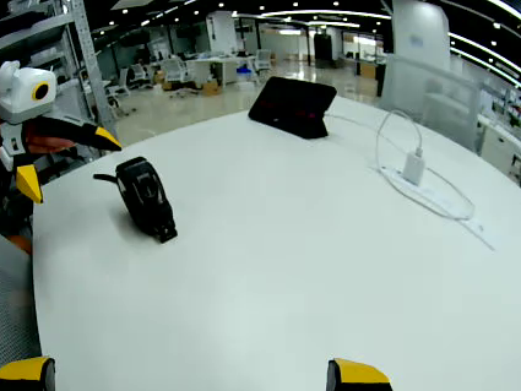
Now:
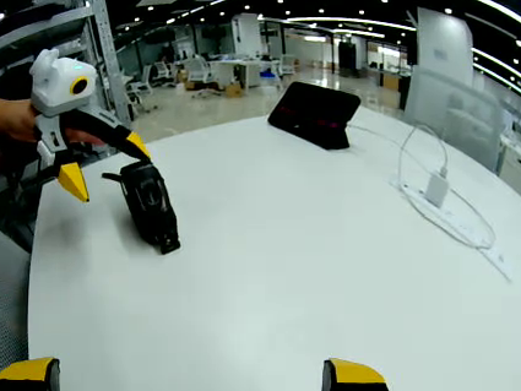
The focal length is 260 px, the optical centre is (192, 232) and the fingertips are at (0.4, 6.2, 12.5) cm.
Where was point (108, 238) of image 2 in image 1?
[107, 233]
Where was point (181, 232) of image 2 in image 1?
[177, 222]
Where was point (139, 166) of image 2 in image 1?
[132, 163]
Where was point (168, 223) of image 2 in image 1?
[165, 214]
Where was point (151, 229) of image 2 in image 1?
[148, 222]
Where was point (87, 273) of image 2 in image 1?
[87, 271]
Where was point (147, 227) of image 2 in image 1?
[144, 220]
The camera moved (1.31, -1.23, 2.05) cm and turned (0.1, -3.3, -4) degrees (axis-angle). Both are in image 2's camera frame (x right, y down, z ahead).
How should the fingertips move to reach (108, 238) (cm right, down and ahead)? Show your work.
In image 1: (107, 233)
Lens distortion: small
With the camera's turn undone = (107, 233) rotated by (-0.1, 3.3, 4) degrees = (123, 228)
Disparity in x = 123 − 108 = 15 px
Pixels from centre = 123 − 192 = -69 px
Depth = (focal length × move right − pixels from centre × move ahead) / disparity = (260 × 1.31 − (-69) × 2.05) / 15 = (340.6 − (-141.45)) / 15 = 482.05 / 15 = 32.1 cm
Right of the camera ≈ -10.8 cm
Down from the camera ≈ 0.8 cm
Offset = (right, down, depth) − fingertips = (-10.8, 0.8, 32.1) − (0.4, 6.2, 12.5) = (-11.2, -5.4, 19.6) cm
Would the fingertips close on that exact spot? no
